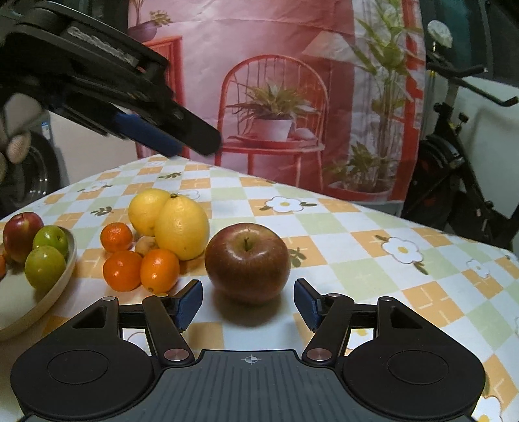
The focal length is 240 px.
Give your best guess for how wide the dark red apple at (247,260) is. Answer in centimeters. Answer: 6.3 cm.
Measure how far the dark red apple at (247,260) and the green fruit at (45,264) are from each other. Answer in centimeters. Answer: 18.3 cm.
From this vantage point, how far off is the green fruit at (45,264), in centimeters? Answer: 16.0 cm.
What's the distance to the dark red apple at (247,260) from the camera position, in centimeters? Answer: 16.1 cm.
